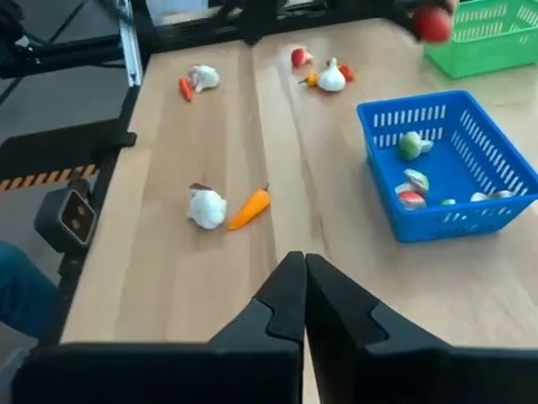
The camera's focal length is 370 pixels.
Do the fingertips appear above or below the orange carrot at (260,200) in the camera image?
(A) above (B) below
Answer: B
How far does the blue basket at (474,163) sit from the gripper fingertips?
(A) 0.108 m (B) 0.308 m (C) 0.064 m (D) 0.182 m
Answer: B
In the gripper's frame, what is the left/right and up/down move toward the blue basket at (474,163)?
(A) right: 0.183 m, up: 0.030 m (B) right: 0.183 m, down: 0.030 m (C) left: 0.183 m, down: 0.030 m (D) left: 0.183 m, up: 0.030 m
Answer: B
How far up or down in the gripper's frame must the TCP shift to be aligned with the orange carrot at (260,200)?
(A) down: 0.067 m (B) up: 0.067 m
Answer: A
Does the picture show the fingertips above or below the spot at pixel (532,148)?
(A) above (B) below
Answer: B
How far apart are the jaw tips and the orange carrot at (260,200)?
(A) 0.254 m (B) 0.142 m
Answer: A
